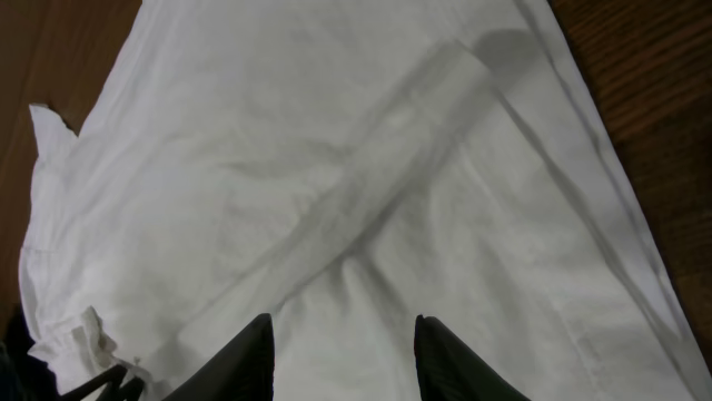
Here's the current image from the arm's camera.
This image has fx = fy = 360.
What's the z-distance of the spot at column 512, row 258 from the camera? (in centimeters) 14.5 centimeters, roughly.
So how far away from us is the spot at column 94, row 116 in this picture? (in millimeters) Roughly 339 millimeters.
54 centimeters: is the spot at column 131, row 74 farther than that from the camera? no
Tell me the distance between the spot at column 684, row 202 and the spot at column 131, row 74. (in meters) It comes to 0.352 meters.
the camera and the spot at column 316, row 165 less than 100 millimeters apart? no
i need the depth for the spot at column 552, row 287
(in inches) I'd say 5.4 inches.
